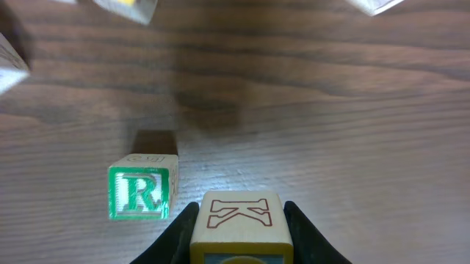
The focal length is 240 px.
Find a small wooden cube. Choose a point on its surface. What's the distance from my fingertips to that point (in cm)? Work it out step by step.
Where the fingertips would meet: at (234, 216), depth ≈ 9.5 cm
Small wooden cube: at (240, 234), depth ≈ 6.8 cm
Ahead = object depth − fingertip depth = 6.8 − 9.5 = -2.7 cm
Right of the fingertips ≈ 0.2 cm
Down from the fingertips ≈ -0.5 cm
Total distance = √(ahead² + right² + down²) = √((-2.7)² + 0.2² + (-0.5)²) = 2.8 cm
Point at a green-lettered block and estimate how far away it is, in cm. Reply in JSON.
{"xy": [142, 191], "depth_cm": 12.0}
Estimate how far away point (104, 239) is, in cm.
15.1
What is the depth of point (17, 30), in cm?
13.3
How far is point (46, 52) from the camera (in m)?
0.135
